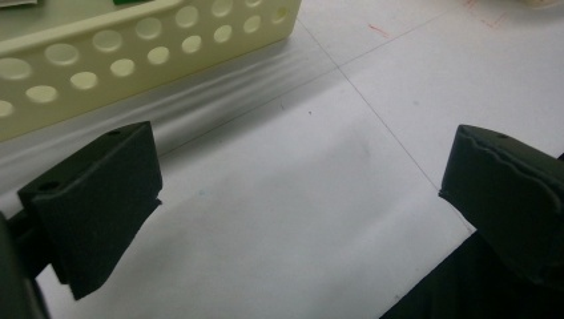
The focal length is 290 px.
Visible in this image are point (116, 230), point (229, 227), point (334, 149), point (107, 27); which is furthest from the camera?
point (334, 149)

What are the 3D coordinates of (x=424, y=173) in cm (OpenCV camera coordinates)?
(7.2, 0.7, 14.6)

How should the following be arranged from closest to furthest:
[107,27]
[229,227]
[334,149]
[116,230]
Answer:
1. [116,230]
2. [107,27]
3. [229,227]
4. [334,149]

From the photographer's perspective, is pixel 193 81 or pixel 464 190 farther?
pixel 193 81

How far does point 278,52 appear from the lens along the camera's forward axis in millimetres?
161

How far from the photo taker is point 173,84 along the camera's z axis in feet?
0.47

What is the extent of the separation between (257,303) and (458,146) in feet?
0.30

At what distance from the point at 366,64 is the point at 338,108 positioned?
0.04 meters

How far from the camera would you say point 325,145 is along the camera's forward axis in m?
0.14

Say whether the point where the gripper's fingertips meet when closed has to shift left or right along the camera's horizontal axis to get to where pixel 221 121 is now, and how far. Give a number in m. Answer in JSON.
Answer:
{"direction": "left", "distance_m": 0.034}

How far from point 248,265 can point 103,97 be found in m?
0.10

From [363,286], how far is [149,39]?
13.4cm

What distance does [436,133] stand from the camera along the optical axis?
156mm

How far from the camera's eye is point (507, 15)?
20.0 cm

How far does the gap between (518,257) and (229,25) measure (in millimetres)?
131

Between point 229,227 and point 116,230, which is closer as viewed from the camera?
point 116,230

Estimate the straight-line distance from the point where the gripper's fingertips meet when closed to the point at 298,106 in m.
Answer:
0.05

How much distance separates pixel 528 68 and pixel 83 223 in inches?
9.67

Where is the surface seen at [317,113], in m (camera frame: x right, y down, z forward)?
(0.018, -0.024, 0.150)

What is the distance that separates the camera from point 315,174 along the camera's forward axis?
0.14 meters

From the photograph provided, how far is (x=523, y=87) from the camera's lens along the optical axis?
0.18 meters

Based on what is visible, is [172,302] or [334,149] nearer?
[172,302]

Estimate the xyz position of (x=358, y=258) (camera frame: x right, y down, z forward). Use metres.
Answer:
(0.033, 0.043, 0.126)

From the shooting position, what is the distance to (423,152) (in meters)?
0.15

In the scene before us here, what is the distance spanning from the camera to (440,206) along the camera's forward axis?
0.14m

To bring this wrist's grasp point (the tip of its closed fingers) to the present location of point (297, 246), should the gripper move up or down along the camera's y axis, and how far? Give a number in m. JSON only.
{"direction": "down", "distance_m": 0.042}

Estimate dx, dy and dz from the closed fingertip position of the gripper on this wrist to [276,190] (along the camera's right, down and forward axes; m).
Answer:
(-0.007, 0.019, 0.024)
